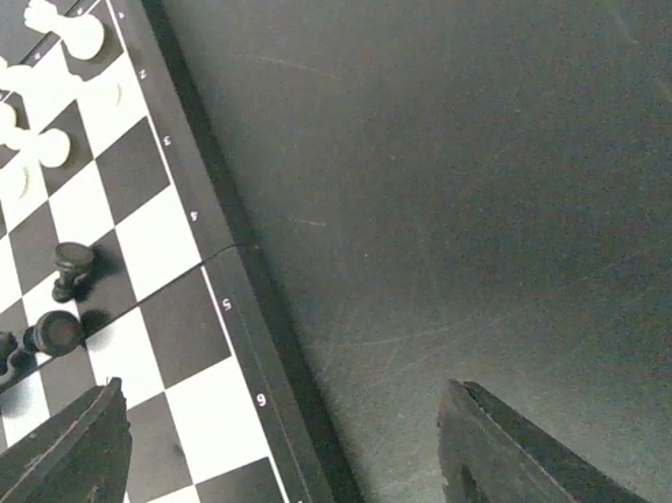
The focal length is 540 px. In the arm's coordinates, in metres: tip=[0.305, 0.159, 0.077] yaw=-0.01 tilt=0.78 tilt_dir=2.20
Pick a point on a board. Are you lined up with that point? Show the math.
Board: pixel (236, 450)
Going straight down, the gripper lands at: (407, 371)
Error right in the picture ≈ -0.050 m
Error up in the picture ≈ -0.025 m
Picture right, in the arm's axes = (cos(yaw), sin(yaw)) = (cos(-0.01), sin(-0.01)) = (1.000, -0.010)
Picture up, in the arm's axes = (-sin(yaw), cos(yaw)) = (0.010, 1.000)
Move = error right × picture right + error up × picture up = -0.050 × (1.000, -0.010) + (-0.025) × (0.010, 1.000) = (-0.050, -0.025) m
Target = tip + move = (0.305, 0.159) + (-0.050, -0.025) = (0.255, 0.134) m
Length of the move = √((-0.050)² + (-0.025)²) = 0.056 m
Lined up (within 0.02 m)? 0.056 ≥ 0.02, so no
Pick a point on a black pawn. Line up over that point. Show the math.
Black pawn: pixel (75, 258)
Going straight down, the gripper lands at: (407, 371)
Error right in the picture ≈ -0.116 m
Error up in the picture ≈ 0.037 m
Picture right, in the arm's axes = (cos(yaw), sin(yaw)) = (cos(-0.01), sin(-0.01)) = (1.000, -0.010)
Picture up, in the arm's axes = (-sin(yaw), cos(yaw)) = (0.010, 1.000)
Move = error right × picture right + error up × picture up = -0.116 × (1.000, -0.010) + 0.037 × (0.010, 1.000) = (-0.116, 0.038) m
Target = tip + move = (0.305, 0.159) + (-0.116, 0.038) = (0.189, 0.197) m
Length of the move = √((-0.116)² + 0.038²) = 0.122 m
Already lined up (within 0.02 m)? 0.122 ≥ 0.02, so no
